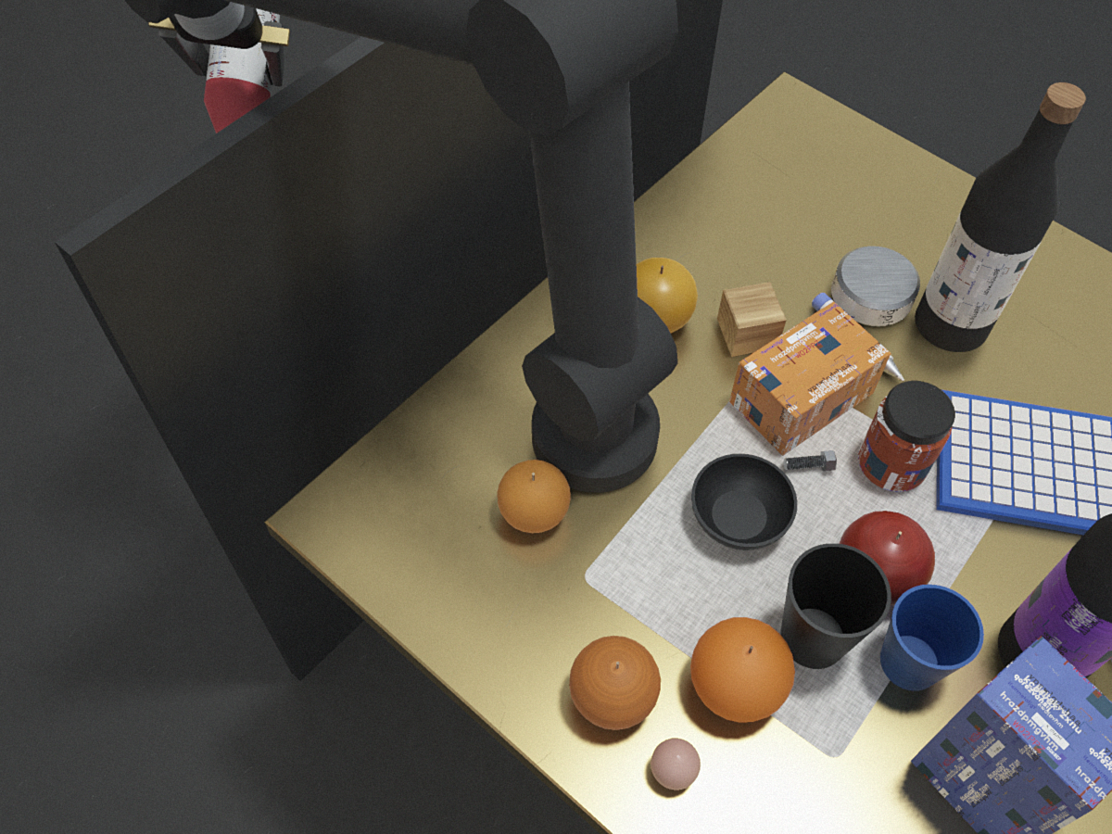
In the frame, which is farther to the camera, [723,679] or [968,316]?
[968,316]

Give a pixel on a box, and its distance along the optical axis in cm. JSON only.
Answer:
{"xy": [1025, 748], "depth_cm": 75.9}

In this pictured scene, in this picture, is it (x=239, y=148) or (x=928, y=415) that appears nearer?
(x=239, y=148)

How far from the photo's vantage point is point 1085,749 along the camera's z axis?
752 mm

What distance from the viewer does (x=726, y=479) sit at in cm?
104.1

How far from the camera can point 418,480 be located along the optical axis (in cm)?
105.1

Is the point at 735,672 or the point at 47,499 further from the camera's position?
the point at 47,499

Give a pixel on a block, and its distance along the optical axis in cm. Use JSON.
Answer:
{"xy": [750, 318], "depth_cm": 109.5}

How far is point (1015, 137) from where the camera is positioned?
2178 millimetres

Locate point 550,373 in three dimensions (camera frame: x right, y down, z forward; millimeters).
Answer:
(-4, -36, 935)

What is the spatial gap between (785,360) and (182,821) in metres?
1.014

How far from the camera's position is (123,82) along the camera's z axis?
2.239m

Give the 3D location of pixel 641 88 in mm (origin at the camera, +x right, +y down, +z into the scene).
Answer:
(103, -393, 1340)

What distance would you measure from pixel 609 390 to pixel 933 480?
0.348m

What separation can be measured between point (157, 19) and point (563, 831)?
1093 millimetres

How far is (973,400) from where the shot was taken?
1.083 meters

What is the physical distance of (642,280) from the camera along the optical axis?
1.095 m

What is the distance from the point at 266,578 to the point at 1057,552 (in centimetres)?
85.9

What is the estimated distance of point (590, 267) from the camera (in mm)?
831
